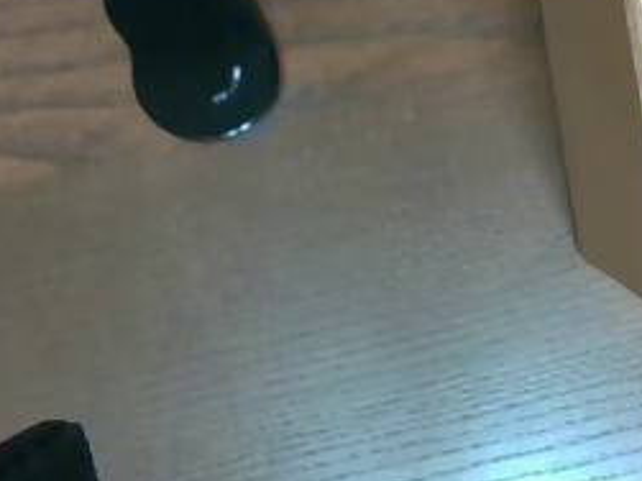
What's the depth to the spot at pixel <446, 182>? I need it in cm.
~28.5 cm.
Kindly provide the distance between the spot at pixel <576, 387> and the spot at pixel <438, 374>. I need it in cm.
~5.0 cm.
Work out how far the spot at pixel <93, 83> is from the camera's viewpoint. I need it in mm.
~290 mm.
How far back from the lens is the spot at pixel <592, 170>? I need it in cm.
~24.4 cm.
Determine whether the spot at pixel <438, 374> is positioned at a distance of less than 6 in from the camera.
No.
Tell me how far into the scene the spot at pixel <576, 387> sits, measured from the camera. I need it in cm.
~29.0 cm.
